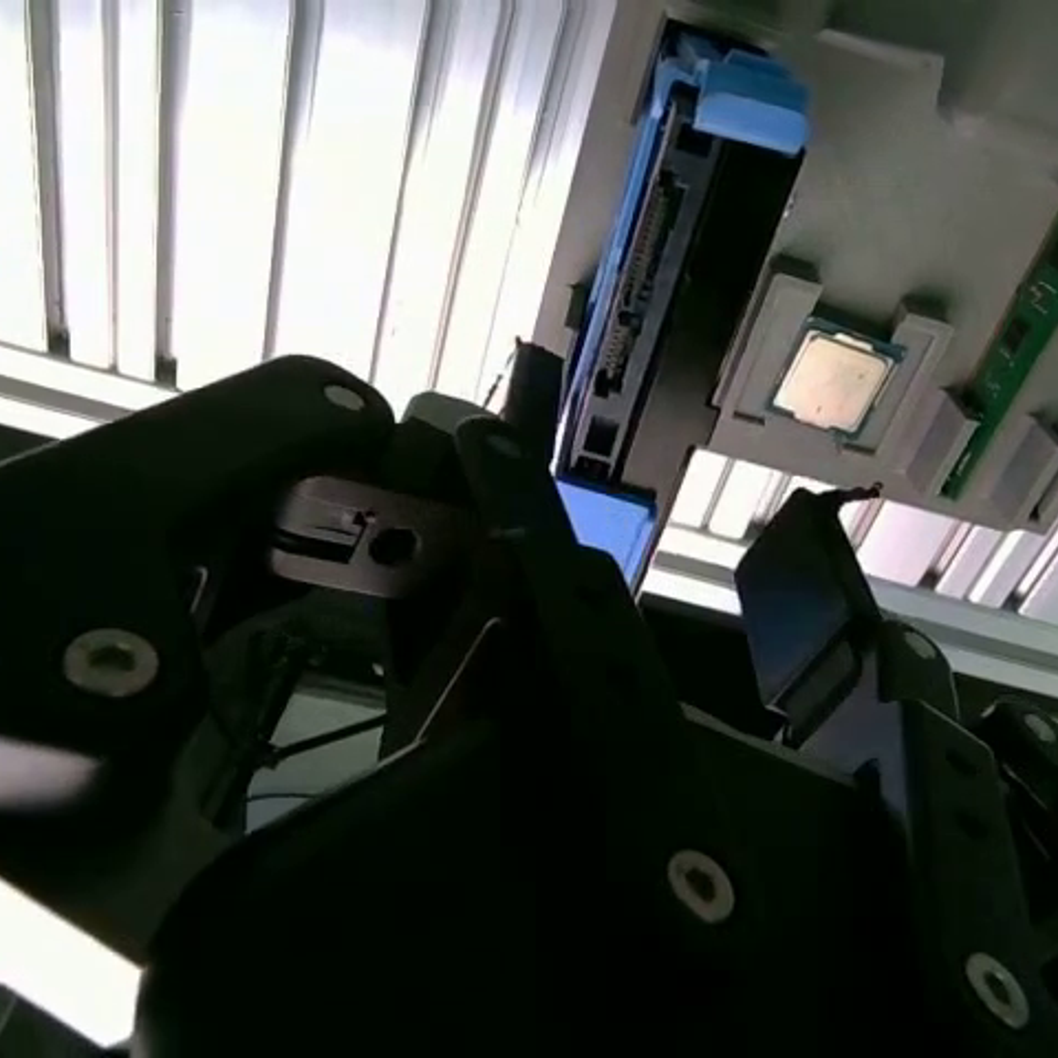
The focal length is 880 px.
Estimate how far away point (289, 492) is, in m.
0.097
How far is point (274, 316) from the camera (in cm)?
31.7
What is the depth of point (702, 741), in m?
0.088
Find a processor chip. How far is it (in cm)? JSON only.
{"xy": [834, 380], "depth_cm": 30.0}
